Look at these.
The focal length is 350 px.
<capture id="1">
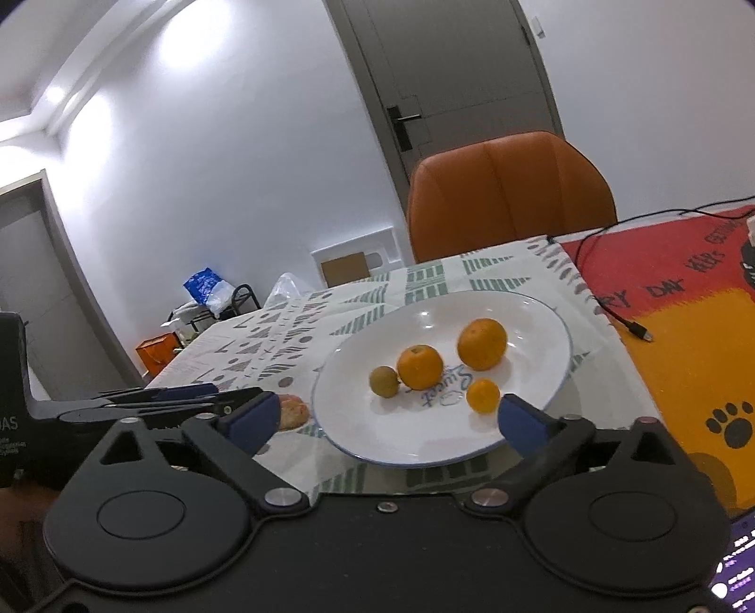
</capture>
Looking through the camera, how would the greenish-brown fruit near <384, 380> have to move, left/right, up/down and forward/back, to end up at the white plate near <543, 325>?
right: 128 millimeters, up: 45 millimeters, back: 21 millimeters

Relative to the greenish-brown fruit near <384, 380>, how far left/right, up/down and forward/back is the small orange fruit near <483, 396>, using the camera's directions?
right: 70 millimeters, down: 4 millimeters, back: 48 millimeters

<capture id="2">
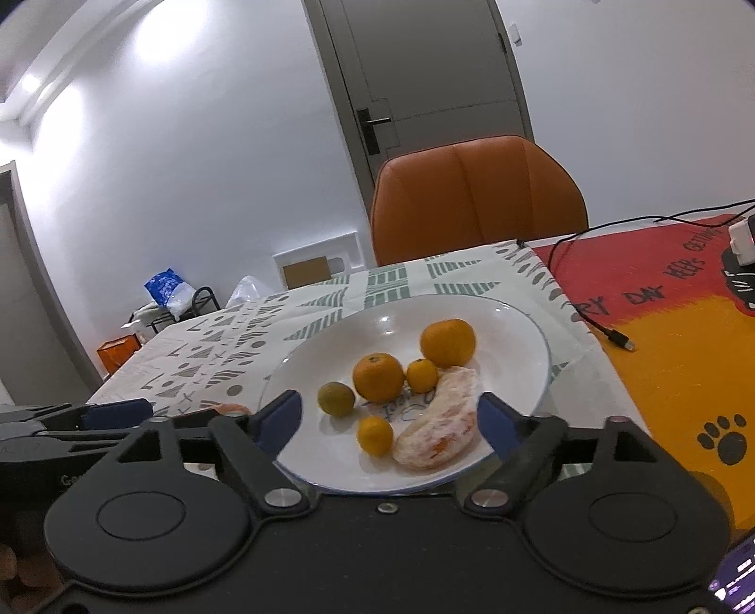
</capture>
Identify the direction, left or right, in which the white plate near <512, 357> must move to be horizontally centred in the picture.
left

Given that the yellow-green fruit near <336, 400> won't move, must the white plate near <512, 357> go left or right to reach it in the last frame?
left

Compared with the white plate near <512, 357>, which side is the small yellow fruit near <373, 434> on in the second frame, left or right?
left

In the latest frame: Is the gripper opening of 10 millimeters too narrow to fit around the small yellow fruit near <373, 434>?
yes

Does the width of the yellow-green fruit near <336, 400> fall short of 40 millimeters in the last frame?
yes

